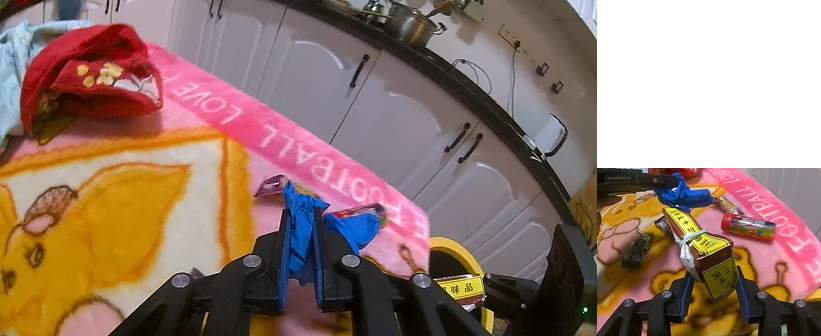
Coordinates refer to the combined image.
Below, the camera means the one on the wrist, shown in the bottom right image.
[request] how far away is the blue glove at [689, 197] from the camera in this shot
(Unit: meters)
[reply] About 0.164 m from the camera.
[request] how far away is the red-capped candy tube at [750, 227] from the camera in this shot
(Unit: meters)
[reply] About 0.206 m from the camera.
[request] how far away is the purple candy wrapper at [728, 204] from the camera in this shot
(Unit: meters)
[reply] About 0.257 m from the camera.
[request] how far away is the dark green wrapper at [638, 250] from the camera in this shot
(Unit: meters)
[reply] About 0.202 m from the camera.
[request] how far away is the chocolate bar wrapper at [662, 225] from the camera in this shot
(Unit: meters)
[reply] About 0.247 m from the camera.
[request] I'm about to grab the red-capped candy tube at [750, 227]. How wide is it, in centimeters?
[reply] Roughly 3.2 cm.
